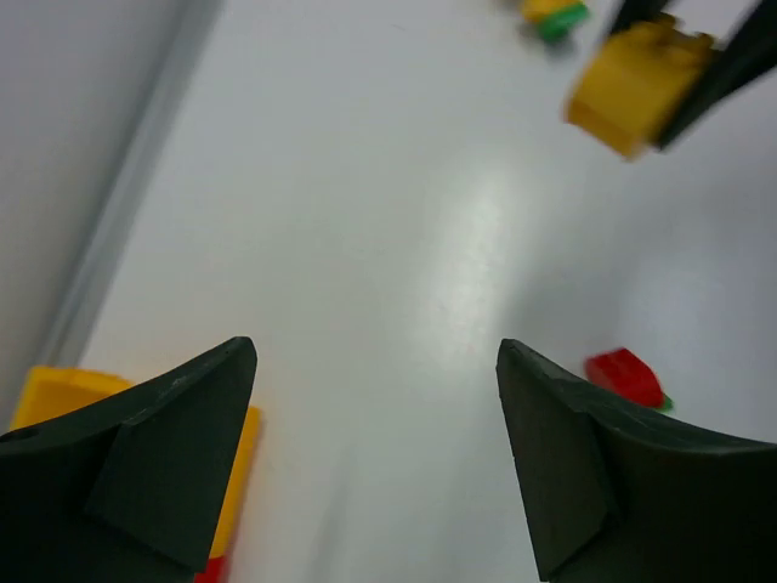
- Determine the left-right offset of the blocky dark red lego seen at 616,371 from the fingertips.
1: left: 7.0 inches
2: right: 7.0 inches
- 2
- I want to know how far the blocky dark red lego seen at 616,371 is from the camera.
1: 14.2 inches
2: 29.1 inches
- 1
